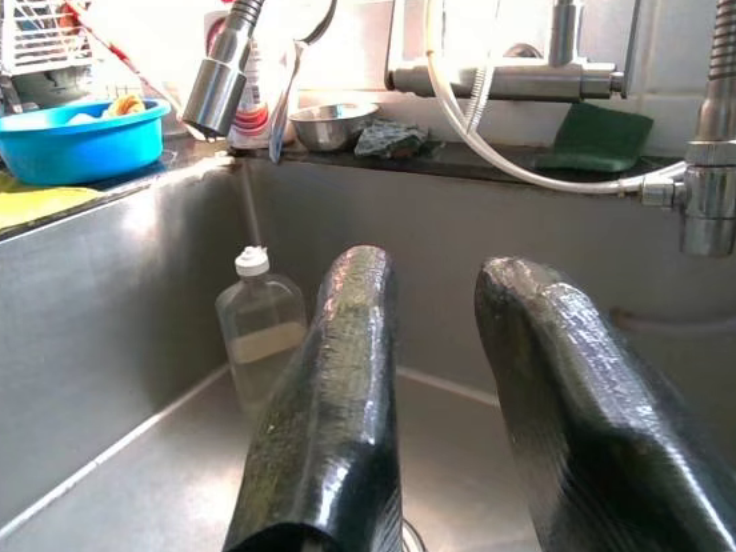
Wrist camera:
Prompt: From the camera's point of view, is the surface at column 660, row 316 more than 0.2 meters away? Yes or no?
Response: yes

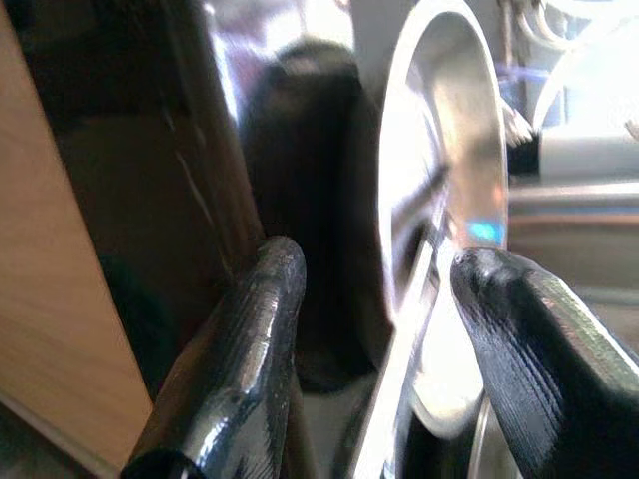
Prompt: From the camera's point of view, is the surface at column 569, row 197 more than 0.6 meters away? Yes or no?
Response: no

